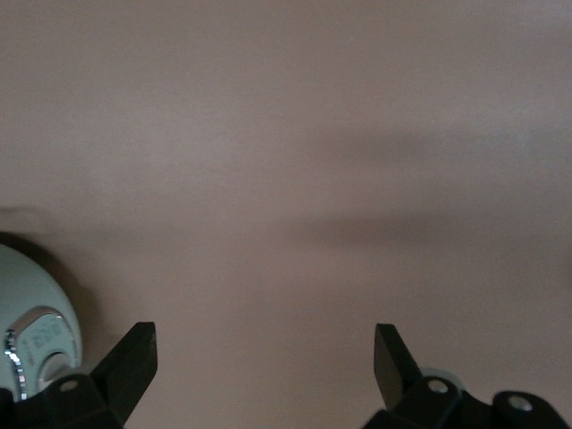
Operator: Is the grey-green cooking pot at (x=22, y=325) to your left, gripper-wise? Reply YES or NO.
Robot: YES
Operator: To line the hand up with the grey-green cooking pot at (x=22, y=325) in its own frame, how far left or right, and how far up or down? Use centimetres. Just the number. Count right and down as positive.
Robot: (-24, 7)
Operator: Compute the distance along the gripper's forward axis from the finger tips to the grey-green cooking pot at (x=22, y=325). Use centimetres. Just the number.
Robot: 17
